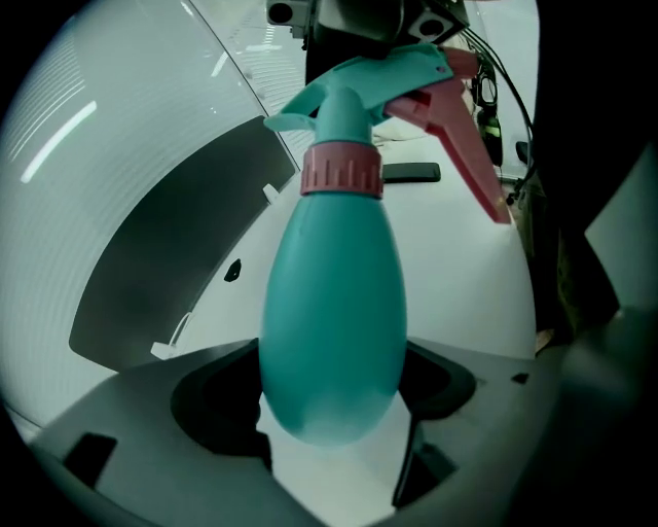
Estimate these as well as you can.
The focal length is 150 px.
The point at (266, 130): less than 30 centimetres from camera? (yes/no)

no

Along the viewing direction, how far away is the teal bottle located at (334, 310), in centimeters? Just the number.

5.6

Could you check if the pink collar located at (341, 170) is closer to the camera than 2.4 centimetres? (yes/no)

no

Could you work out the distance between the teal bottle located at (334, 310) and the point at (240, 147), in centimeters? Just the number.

50.9

